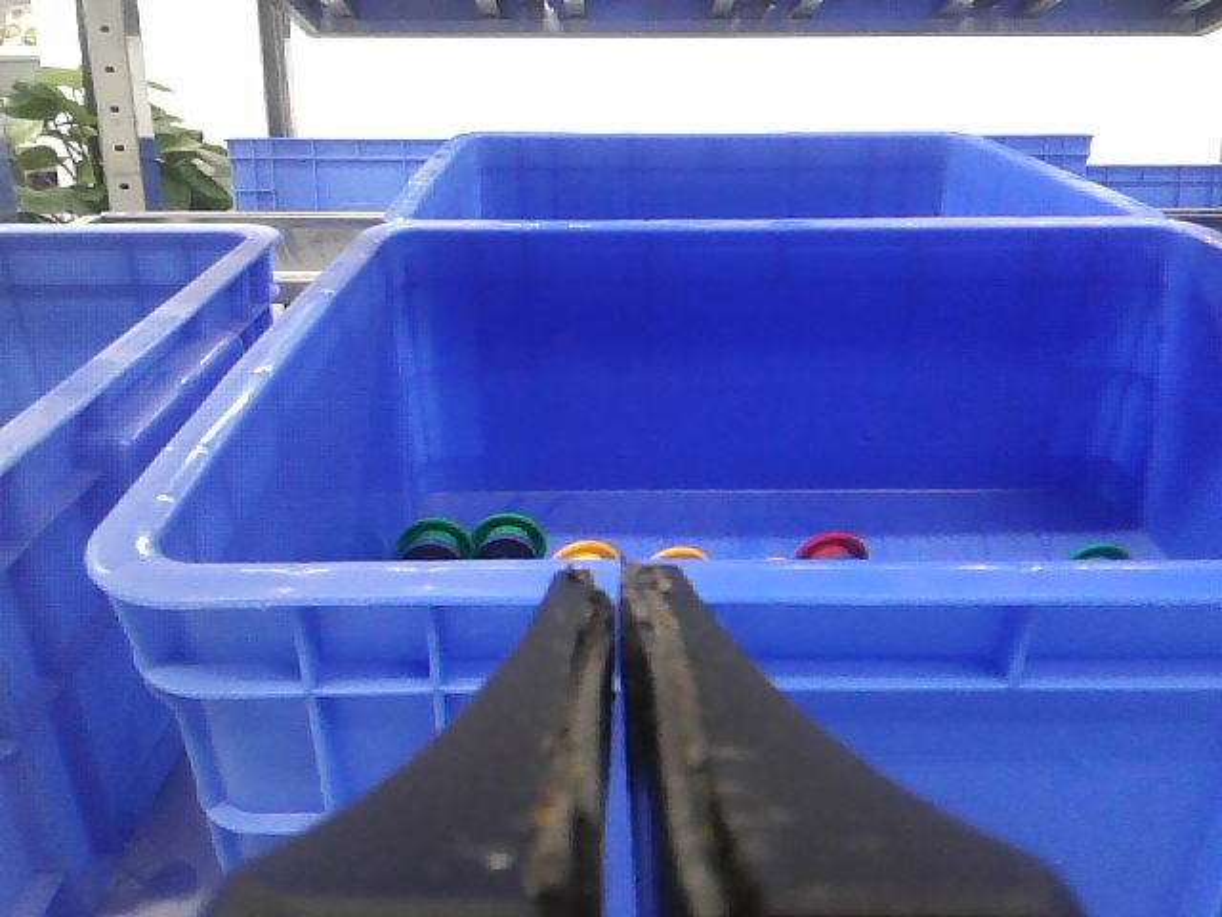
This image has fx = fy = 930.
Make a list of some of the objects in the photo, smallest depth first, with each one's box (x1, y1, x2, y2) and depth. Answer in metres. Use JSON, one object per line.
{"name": "green round cap", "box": [1071, 543, 1130, 560], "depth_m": 0.442}
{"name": "green round cap", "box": [397, 516, 472, 560], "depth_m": 0.458}
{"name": "green round cap", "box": [472, 512, 548, 558], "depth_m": 0.464}
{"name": "blue plastic bin", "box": [0, 227, 275, 917], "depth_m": 0.508}
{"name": "blue plastic bin", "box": [88, 220, 1222, 917], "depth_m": 0.553}
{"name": "blue plastic bin", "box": [388, 134, 1149, 222], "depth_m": 0.777}
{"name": "blue plastic bin", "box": [227, 138, 441, 212], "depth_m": 1.517}
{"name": "blue plastic bin", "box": [987, 134, 1092, 174], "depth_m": 1.535}

